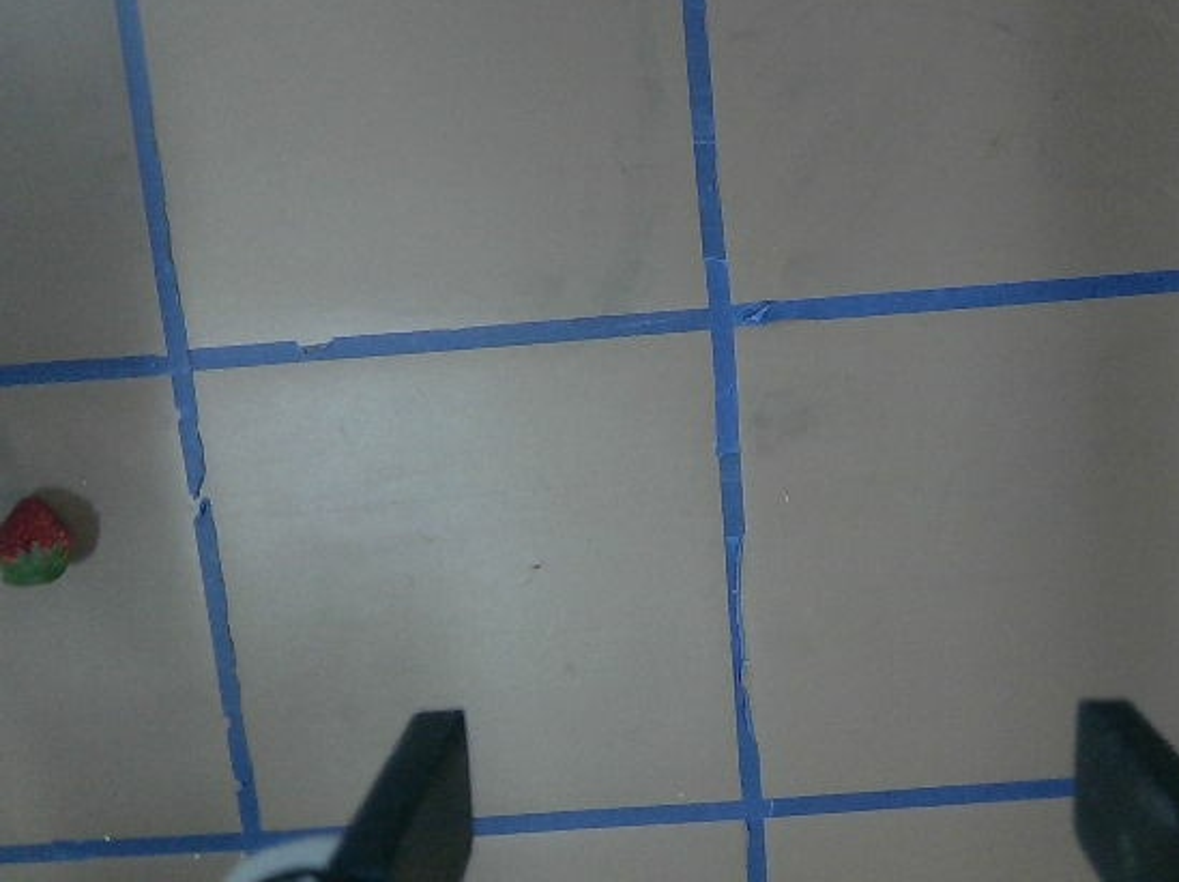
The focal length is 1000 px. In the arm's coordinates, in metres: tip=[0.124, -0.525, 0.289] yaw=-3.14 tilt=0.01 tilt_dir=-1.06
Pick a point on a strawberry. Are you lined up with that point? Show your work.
Strawberry: at (35, 539)
Where the gripper would land: (728, 438)
Error right in the image ~ -0.307 m
Error up in the image ~ -0.037 m
Image right, in the arm's axes = (cos(yaw), sin(yaw)) = (cos(-3.14), sin(-3.14)) = (-1.000, -0.002)
Image up, in the arm's axes = (-sin(yaw), cos(yaw)) = (0.002, -1.000)
Move = error right * image right + error up * image up = -0.307 * (-1.000, -0.002) + (-0.037) * (0.002, -1.000) = (0.307, 0.038) m
Goal = tip + move = (0.124, -0.525) + (0.307, 0.038) = (0.431, -0.487) m
Length of the move = sqrt(0.307**2 + 0.038**2) = 0.309 m
Lined up (within 0.02 m)? 0.309 >= 0.02, so no
